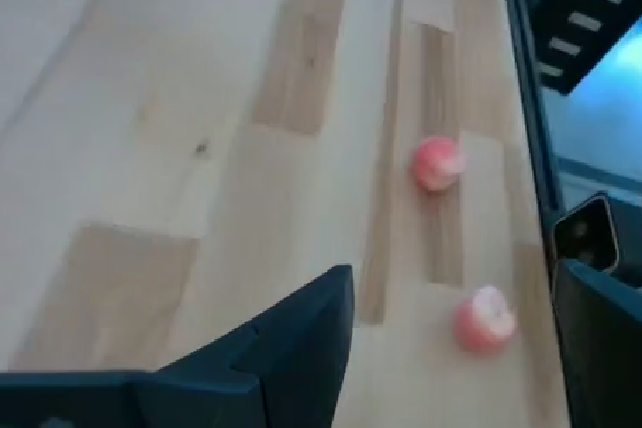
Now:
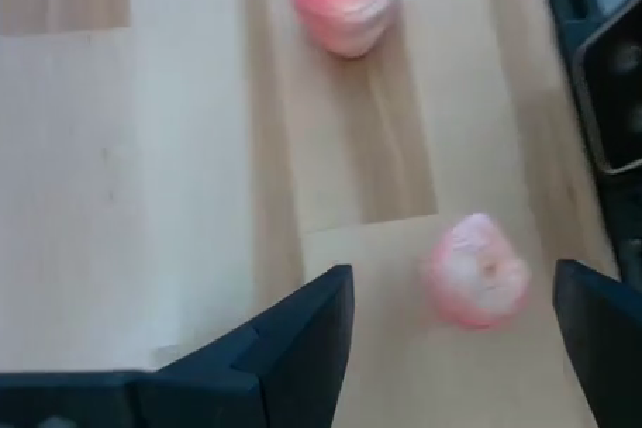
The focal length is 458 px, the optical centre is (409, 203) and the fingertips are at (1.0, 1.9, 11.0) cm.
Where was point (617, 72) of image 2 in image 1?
[573, 236]
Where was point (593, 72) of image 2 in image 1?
[559, 236]
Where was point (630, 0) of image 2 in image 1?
[583, 203]
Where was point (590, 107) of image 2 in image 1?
[556, 254]
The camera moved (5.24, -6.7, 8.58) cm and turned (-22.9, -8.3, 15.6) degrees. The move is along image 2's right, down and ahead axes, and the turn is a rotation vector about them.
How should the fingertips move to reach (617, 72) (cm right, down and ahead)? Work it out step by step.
In image 1: (573, 236)
Lens distortion: small
Corrected for the turn = (573, 236) rotated by (22.9, 8.3, -15.6) degrees = (645, -19)
Disparity in y = -19 - 72 = -91 px
Pixels from centre = -19 - 203 = -222 px
Depth = (focal length × move down - pixels from centre × move ahead) / disparity = (458 × (-6.7) - (-222) × 8.58) / (-91) = (-3068.6 - (-1904.76)) / (-91) = -1163.84 / (-91) = 12.8 cm
Right of the camera = (x - centre x) × depth / focal length = (617 - 409) × 12.8 / 458 = 5.8 cm
Down from the camera = (y - centre y) × depth / focal length = (72 - 203) × 12.8 / 458 = -3.7 cm
Offset = (right, down, depth) - fingertips = (5.8, -3.7, 12.8) - (1.0, 1.9, 11.0) = (4.8, -5.6, 1.8) cm
Between the fingers? no
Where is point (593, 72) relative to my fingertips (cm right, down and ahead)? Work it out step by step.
In image 1: (559, 236)
Lens distortion: small
Corrected for the turn = (559, 236) rotated by (22.9, 8.3, -15.6) degrees = (628, -14)
Disparity in y = -14 - 72 = -86 px
Pixels from centre = -14 - 203 = -217 px
Depth = (focal length × move down - pixels from centre × move ahead) / disparity = (458 × (-6.7) - (-217) × 8.58) / (-86) = (-3068.6 - (-1861.86)) / (-86) = -1206.74 / (-86) = 14.0 cm
Right of the camera = (x - centre x) × depth / focal length = (593 - 409) × 14.0 / 458 = 5.6 cm
Down from the camera = (y - centre y) × depth / focal length = (72 - 203) × 14.0 / 458 = -4.0 cm
Offset = (right, down, depth) - fingertips = (5.6, -4.0, 14.0) - (1.0, 1.9, 11.0) = (4.6, -5.9, 3.0) cm
Between the fingers? no
